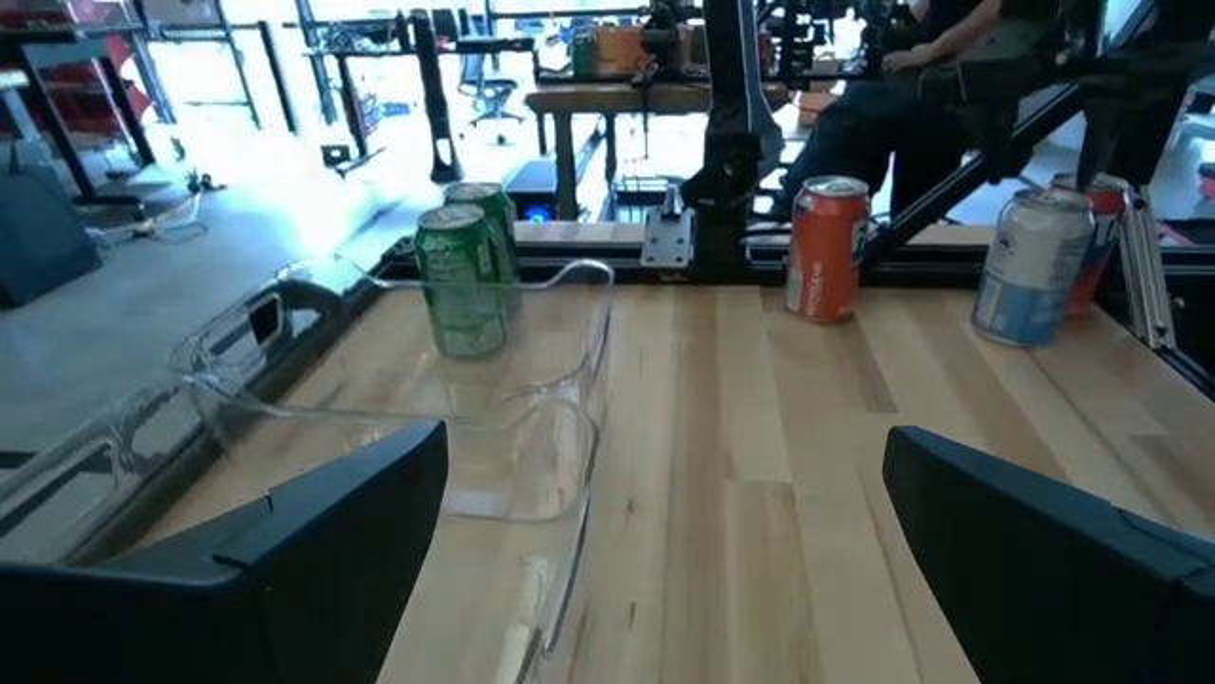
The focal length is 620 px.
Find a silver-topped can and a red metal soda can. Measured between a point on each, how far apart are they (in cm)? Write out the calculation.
Silver-topped can: pixel (1045, 228), depth ≈ 47.6 cm
Red metal soda can: pixel (832, 198), depth ≈ 51.6 cm
Difference across the image ≈ 15.7 cm
Depth difference = 51.6 - 47.6 = 4.0 cm
Distance = sqrt(difference across the image^2 + depth difference^2) = sqrt(15.7^2 + 4.0^2) = 16.2 cm
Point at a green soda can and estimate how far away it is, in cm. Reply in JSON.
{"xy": [483, 196], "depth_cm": 54.8}
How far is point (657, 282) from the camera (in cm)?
65.9
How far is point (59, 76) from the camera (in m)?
3.591
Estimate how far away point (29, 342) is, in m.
2.343
